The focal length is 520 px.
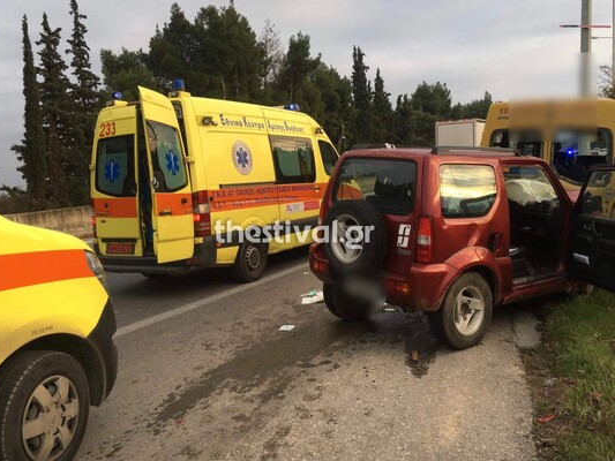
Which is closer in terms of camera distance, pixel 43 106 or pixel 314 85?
pixel 43 106

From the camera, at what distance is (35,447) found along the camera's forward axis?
8.88 feet

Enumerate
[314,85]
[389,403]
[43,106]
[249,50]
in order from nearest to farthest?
[389,403]
[43,106]
[249,50]
[314,85]

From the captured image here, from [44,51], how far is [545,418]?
25.6 m

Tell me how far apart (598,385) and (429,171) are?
6.46 feet

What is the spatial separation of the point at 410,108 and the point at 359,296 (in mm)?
58880

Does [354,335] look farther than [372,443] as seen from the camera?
Yes

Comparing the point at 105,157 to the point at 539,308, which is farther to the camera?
the point at 105,157

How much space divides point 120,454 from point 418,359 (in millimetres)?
2388

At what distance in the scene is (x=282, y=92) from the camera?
3578 centimetres

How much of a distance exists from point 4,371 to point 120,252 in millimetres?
4338

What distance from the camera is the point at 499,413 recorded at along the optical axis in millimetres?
3404

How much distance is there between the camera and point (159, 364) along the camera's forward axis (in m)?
4.47

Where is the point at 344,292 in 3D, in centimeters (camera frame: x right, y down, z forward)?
(34, 57, 484)

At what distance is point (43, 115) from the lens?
2234 centimetres

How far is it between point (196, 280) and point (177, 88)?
2.76m

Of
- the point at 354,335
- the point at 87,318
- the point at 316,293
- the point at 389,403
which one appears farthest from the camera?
the point at 316,293

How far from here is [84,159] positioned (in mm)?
23049

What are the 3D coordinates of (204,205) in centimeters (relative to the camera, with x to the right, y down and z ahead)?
(-129, -31, 661)

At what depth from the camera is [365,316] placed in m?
5.45

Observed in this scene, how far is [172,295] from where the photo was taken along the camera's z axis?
690 centimetres

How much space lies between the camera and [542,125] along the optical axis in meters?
7.62

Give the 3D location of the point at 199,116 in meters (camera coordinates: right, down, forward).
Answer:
(-1.38, -1.45, 6.67)
